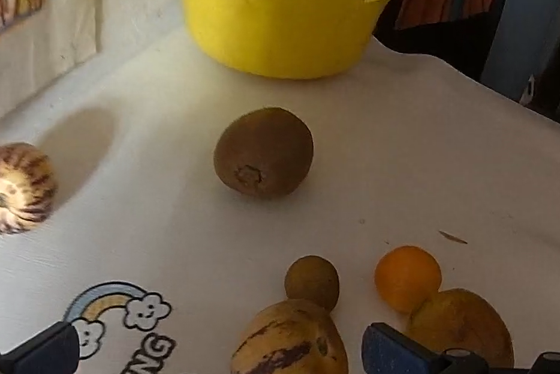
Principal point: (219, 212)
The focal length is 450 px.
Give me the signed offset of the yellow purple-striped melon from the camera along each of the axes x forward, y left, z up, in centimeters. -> (15.0, -2.4, -5.0)
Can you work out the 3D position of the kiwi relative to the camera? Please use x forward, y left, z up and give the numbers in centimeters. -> (24.0, -2.3, 3.6)
